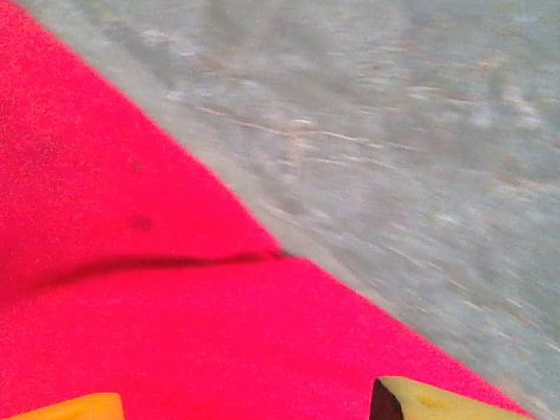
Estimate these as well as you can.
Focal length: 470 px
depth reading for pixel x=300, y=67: 16 cm.
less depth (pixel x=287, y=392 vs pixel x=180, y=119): Pixel x=180, y=119.
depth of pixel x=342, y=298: 18 cm.
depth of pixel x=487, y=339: 21 cm.
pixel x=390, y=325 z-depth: 19 cm.
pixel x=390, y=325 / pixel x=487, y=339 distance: 5 cm.
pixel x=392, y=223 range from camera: 19 cm.
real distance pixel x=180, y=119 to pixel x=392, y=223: 9 cm.
